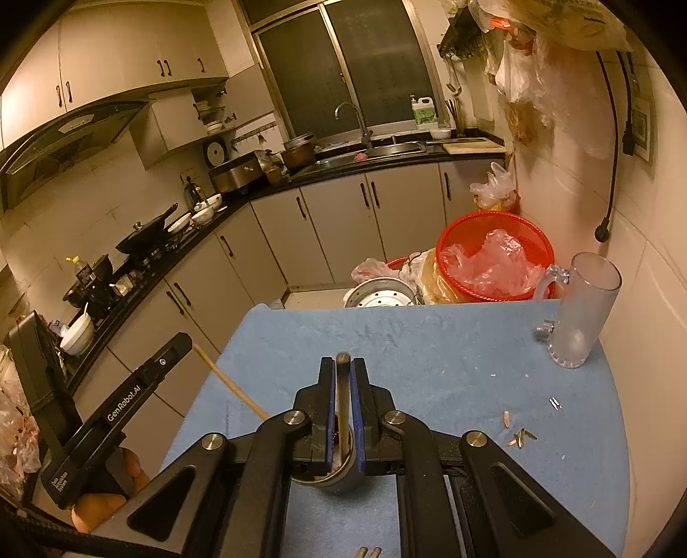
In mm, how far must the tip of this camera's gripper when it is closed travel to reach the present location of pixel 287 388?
299

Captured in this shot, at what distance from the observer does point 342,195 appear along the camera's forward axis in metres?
1.310

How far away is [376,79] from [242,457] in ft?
6.471

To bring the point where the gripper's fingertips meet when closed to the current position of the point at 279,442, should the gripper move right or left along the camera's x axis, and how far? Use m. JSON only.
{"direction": "left", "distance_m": 0.018}

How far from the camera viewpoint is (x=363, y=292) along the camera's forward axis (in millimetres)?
855

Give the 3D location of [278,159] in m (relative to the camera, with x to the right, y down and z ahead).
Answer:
(-0.426, -0.973, 1.652)

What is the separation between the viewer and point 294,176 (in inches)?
56.24

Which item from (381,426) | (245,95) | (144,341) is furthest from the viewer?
(245,95)

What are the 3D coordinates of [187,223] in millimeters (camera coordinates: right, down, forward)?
(-903, -436, 1345)

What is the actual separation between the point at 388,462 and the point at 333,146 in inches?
77.09

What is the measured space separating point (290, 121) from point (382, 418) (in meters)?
2.096

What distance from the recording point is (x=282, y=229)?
155.9 cm

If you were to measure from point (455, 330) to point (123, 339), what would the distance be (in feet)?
3.470

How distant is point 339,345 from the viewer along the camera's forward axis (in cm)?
43.8

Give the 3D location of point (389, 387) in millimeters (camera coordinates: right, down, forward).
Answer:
(72, 127, 350)

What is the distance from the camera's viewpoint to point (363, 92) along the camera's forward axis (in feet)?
4.565

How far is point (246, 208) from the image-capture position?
1.444m

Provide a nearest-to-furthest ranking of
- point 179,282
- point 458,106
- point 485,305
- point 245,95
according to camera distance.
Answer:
point 485,305
point 179,282
point 458,106
point 245,95

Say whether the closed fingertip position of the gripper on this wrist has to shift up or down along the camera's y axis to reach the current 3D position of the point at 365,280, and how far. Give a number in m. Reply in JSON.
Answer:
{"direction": "up", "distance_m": 0.091}

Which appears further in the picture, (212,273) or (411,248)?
(411,248)

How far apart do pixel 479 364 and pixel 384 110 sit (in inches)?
69.99

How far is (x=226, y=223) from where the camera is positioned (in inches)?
51.10

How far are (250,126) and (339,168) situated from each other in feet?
3.302

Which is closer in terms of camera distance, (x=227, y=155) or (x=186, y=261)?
(x=186, y=261)

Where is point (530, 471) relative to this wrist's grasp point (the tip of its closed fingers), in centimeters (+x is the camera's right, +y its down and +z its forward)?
(22.3, 16.6, 6.3)

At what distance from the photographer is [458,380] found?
1.064 feet

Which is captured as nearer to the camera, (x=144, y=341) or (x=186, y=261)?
(x=144, y=341)
